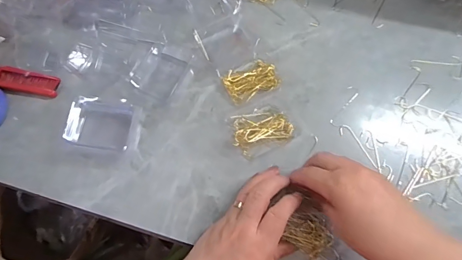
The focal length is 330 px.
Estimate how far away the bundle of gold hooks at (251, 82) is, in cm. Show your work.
Endpoints: (225, 90), (275, 67)
Physical size ≈ 7.1 cm
Size in pixels = √((275 - 225)² + (90 - 67)²) = 55 px
Distance = focal length · physical size / size in pixels = 330 · 7.1 / 55 = 42.6 cm
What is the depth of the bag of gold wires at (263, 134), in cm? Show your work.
Endpoints: (232, 136), (294, 128)
Physical size ≈ 7.5 cm
Size in pixels = √((294 - 232)² + (136 - 128)²) = 63 px
Distance = focal length · physical size / size in pixels = 330 · 7.5 / 63 = 39.3 cm
